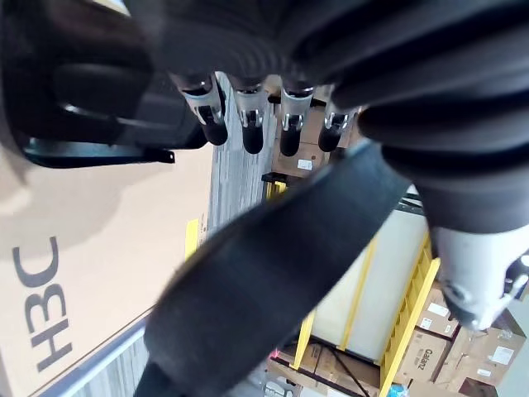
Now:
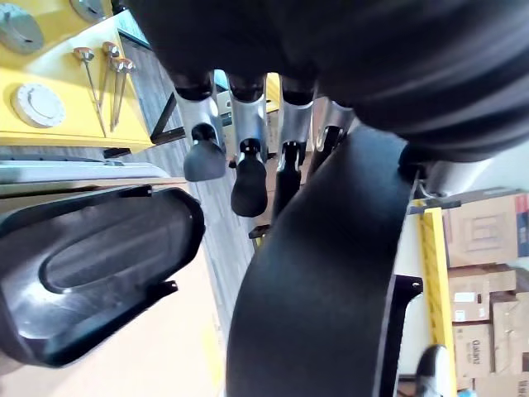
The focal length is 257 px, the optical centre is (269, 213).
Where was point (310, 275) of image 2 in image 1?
moved
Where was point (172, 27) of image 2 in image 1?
on the gripper
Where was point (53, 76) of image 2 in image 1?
out of view
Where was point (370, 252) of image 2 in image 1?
on the gripper
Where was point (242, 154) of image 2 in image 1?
moved
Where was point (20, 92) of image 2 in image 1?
out of view
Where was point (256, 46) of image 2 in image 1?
on the gripper
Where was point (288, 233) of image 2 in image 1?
on the gripper
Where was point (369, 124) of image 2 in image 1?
on the gripper
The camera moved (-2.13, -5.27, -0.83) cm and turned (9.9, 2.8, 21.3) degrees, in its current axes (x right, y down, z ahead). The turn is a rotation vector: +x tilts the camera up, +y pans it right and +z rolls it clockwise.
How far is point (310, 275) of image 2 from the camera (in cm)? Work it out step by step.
In image 1: it moved, so can't triangulate
Depth by eye ~ 7.5 cm
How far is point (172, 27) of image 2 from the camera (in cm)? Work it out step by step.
In image 1: it moves with the camera, so can't triangulate
Depth by eye ~ 6.3 cm
